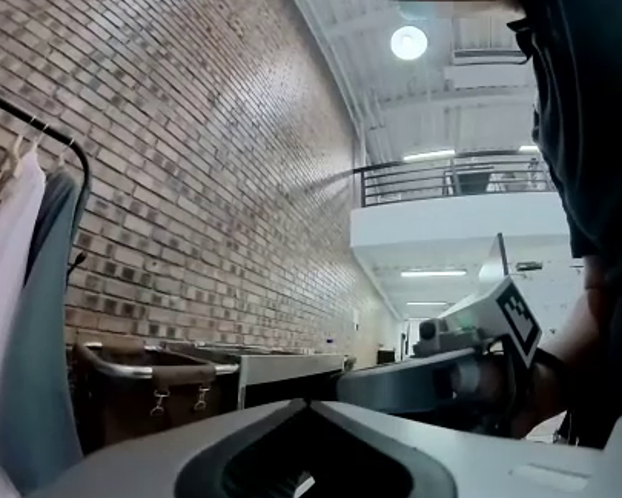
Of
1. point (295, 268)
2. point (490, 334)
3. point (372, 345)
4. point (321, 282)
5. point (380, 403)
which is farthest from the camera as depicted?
point (372, 345)

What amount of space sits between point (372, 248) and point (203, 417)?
3251 mm

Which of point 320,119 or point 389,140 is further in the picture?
point 389,140

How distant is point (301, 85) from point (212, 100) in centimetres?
168.2

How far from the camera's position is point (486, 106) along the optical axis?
3923 mm

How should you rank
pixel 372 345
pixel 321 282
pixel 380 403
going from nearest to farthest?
pixel 380 403
pixel 321 282
pixel 372 345

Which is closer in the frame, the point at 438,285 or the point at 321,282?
the point at 321,282

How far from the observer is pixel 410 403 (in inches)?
4.98

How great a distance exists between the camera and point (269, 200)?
1618mm

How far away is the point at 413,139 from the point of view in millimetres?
4912

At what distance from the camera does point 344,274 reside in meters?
3.09

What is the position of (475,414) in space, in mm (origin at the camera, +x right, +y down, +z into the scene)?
(132, 124, 131)

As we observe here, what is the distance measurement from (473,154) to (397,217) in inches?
71.24

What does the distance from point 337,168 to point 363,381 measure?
11.038 ft

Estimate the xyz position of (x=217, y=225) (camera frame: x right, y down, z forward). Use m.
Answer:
(-0.474, -0.130, 1.141)

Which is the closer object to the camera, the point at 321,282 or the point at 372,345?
the point at 321,282

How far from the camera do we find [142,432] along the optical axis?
0.981 ft

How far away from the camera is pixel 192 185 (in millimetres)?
1023

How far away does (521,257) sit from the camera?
2773 millimetres

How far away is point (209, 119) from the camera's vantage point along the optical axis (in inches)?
45.35

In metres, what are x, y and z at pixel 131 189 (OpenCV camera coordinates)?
(-0.665, -0.246, 0.744)

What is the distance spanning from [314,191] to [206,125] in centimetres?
137.5

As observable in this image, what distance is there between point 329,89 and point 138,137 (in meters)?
3.53
